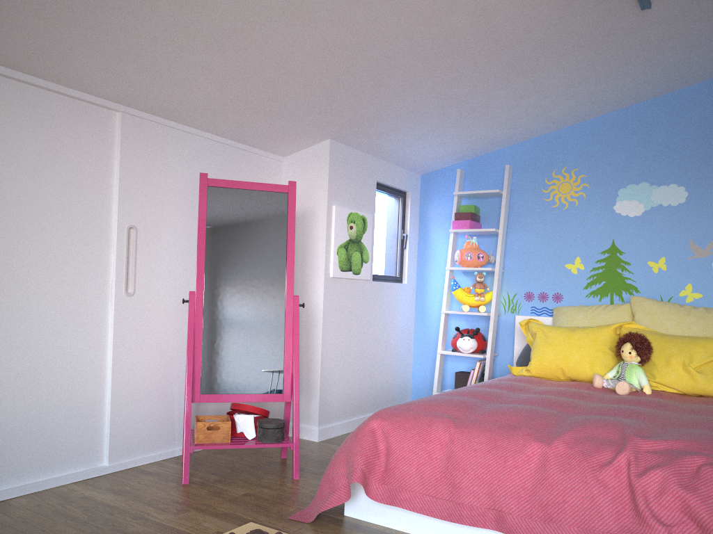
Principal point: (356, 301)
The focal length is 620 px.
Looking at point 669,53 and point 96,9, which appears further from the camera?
point 669,53

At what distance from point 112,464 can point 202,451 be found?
548mm

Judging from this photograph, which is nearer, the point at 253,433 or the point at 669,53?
the point at 253,433

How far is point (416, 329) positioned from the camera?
475 cm

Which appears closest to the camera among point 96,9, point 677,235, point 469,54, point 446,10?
point 96,9

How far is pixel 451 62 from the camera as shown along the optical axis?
300 cm

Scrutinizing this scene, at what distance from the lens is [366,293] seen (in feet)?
13.7

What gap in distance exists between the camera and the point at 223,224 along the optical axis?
122 inches

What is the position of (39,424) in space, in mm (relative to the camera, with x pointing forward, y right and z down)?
(2682, -1380, 538)

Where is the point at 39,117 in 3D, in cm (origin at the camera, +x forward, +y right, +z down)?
(263, -135, -78)

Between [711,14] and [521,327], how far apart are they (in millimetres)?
1906

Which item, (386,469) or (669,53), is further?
(669,53)

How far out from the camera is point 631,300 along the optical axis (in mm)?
3732

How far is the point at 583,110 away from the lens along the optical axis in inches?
154

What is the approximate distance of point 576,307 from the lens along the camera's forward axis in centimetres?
391

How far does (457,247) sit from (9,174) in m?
2.99

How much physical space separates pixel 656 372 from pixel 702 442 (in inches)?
46.5

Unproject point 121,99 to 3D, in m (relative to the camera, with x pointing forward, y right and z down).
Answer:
(2.87, -1.09, -0.94)

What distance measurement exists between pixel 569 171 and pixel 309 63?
2134 millimetres

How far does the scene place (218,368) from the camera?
9.99 feet

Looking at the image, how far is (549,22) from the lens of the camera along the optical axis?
109 inches

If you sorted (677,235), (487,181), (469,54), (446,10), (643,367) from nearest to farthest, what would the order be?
(446,10)
(469,54)
(643,367)
(677,235)
(487,181)

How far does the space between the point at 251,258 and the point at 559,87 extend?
1.99 meters
